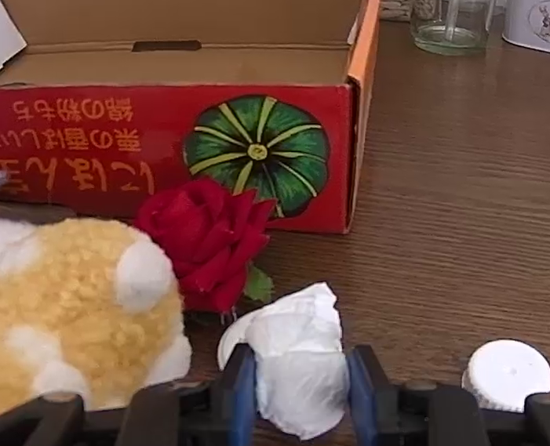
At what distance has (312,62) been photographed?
41.3 centimetres

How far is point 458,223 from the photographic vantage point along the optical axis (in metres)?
0.26

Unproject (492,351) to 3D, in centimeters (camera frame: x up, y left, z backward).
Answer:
(-4.4, -7.3, -18.4)

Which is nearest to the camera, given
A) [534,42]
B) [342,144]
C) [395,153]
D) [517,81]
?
[342,144]

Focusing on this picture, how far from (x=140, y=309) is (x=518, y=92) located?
312 mm

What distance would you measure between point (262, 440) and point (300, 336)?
0.190 feet

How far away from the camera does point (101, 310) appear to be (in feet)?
0.50

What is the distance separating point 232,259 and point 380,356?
63mm

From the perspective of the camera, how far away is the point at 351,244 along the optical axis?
25.0cm

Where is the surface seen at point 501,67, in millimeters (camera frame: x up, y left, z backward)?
(119, -171, -408)

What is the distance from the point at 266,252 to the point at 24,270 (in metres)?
0.11

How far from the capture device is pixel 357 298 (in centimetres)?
22.4

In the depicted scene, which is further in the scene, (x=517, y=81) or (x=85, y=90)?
(x=517, y=81)

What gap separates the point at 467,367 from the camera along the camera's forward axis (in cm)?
18.1

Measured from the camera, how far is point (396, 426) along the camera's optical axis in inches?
3.62

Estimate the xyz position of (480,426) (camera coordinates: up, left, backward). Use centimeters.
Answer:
(-3.0, -3.0, -7.9)

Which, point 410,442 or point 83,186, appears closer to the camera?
point 410,442

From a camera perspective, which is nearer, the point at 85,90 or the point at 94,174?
the point at 85,90

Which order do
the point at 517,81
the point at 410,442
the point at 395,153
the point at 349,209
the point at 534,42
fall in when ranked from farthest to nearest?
the point at 534,42
the point at 517,81
the point at 395,153
the point at 349,209
the point at 410,442

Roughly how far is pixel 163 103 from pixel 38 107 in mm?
60

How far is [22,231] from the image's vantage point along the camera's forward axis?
0.618 feet

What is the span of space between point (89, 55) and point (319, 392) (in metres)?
0.41

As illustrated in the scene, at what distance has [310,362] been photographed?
130 millimetres
